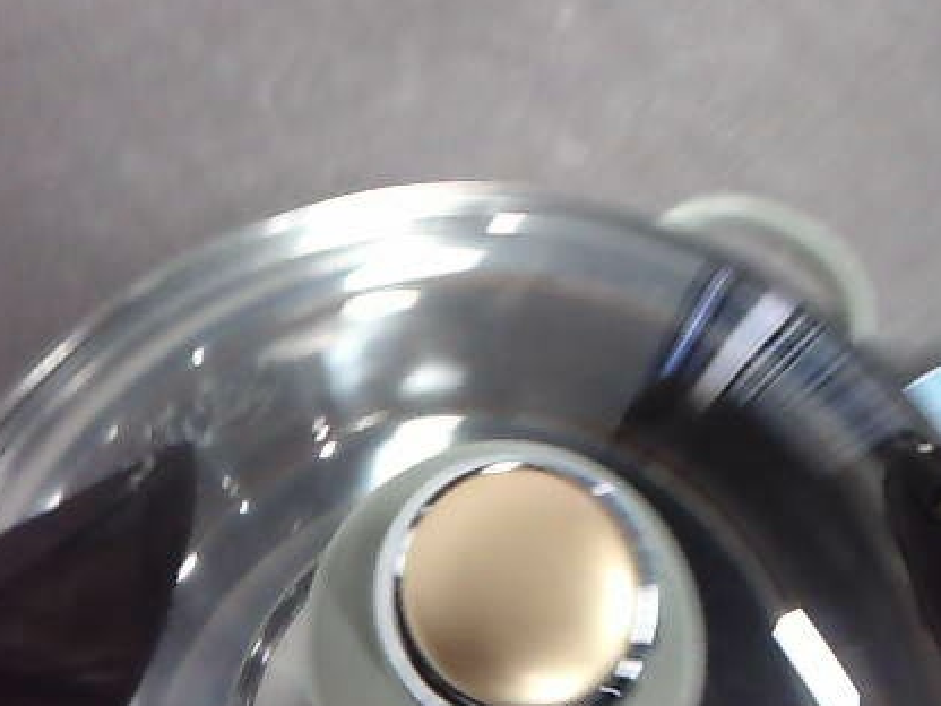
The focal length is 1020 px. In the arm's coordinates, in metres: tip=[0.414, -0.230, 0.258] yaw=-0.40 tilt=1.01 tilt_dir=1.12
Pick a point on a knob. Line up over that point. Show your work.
Knob: at (510, 623)
Where the gripper would land: (523, 594)
Gap right in the picture ~ -0.003 m
Gap up in the picture ~ -0.004 m
Picture right, in the arm's axes = (cos(yaw), sin(yaw)) = (cos(-0.40), sin(-0.40)) = (0.921, -0.389)
Picture up, in the arm's axes = (-sin(yaw), cos(yaw)) = (0.389, 0.921)
Move = gap right * picture right + gap up * picture up = -0.003 * (0.921, -0.389) + (-0.004) * (0.389, 0.921) = (-0.004, -0.003) m
Target = tip + move = (0.414, -0.230) + (-0.004, -0.003) = (0.410, -0.233) m
Distance to move = sqrt((-0.004)**2 + (-0.003)**2) = 0.005 m
Lined up before moving (within 0.02 m)? 0.005 < 0.02, so yes
